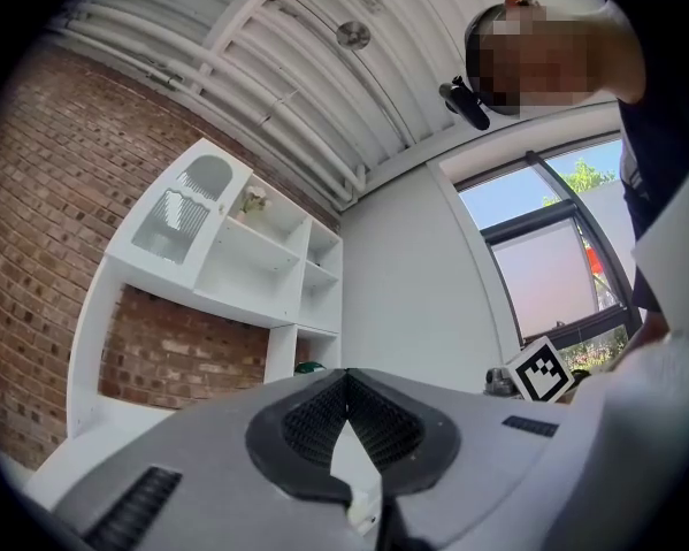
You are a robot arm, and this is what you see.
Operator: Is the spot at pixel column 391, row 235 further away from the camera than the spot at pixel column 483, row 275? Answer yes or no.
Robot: Yes
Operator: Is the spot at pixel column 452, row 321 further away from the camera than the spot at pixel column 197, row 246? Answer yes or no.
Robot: Yes
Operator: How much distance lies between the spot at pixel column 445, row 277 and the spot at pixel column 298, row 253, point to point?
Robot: 89.0 centimeters
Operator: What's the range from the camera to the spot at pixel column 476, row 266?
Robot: 88.8 centimeters
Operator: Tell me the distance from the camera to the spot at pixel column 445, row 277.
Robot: 99.1 centimeters
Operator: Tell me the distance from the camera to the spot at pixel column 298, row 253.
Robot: 90.4 centimeters
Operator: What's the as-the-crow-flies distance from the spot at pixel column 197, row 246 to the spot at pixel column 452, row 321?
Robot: 122.4 centimeters
